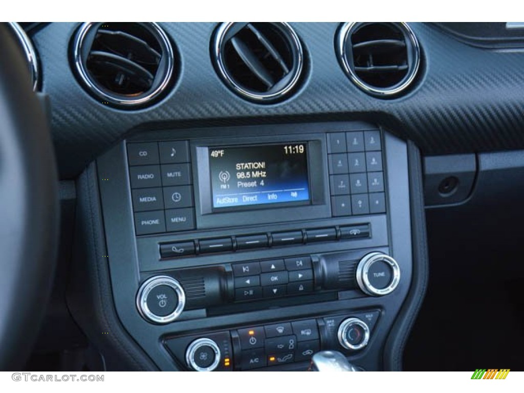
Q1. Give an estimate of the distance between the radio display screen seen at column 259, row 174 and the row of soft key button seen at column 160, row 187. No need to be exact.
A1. Looks like 9 centimetres.

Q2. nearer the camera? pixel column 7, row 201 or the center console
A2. Pixel column 7, row 201, I think.

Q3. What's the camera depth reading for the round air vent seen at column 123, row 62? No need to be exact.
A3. The round air vent seen at column 123, row 62 sits about 94 centimetres away.

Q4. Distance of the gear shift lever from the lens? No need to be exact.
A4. The depth is 93 centimetres.

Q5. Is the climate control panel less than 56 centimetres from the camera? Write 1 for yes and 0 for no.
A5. 0

